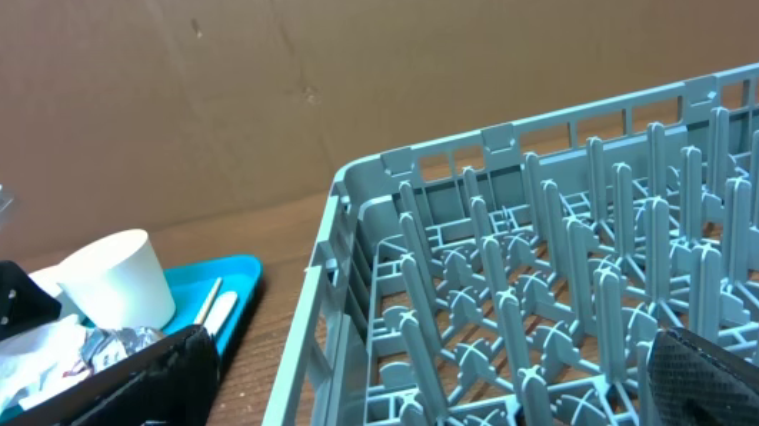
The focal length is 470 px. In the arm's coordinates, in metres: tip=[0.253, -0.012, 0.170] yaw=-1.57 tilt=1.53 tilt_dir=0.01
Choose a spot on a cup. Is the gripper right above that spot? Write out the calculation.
Cup: at (112, 275)
Going straight down, the gripper lands: below the picture
Error right in the picture ≈ -0.307 m
Error up in the picture ≈ 0.243 m
Picture right, in the arm's axes = (cos(yaw), sin(yaw)) = (cos(-1.57), sin(-1.57)) = (0.001, -1.000)
Picture up, in the arm's axes = (-sin(yaw), cos(yaw)) = (1.000, 0.001)
Move = error right × picture right + error up × picture up = -0.307 × (0.001, -1.000) + 0.243 × (1.000, 0.001) = (0.243, 0.307) m
Goal = tip + move = (0.253, -0.012) + (0.243, 0.307) = (0.496, 0.295) m
Length of the move = √(0.243² + 0.307²) = 0.392 m
Lined up (within 0.02 m)? 0.392 ≥ 0.02, so no
